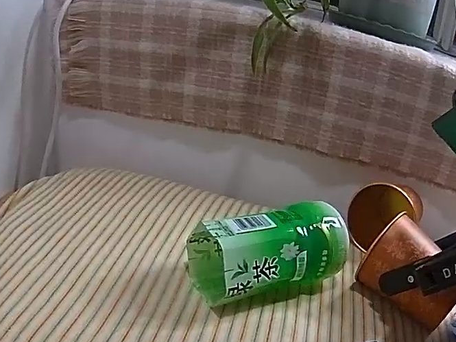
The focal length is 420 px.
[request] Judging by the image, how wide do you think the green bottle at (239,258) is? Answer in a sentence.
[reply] Side to side, the width of the green bottle at (239,258) is about 5.6 cm.
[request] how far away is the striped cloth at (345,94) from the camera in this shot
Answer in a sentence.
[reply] By my estimate, the striped cloth at (345,94) is 38.1 cm from the camera.
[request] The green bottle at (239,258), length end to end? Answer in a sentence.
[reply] In real life, the green bottle at (239,258) is about 12.5 cm long.
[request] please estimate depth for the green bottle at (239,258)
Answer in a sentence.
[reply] Measured from the camera, the green bottle at (239,258) is 27.9 cm away.
